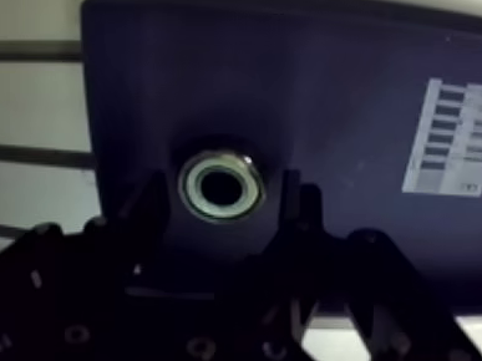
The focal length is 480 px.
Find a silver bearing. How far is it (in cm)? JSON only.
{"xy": [219, 179], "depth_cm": 17.8}
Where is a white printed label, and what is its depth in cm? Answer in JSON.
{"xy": [463, 118], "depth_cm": 17.7}
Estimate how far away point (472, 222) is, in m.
0.202
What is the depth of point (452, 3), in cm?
16.2
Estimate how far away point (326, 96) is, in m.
0.173
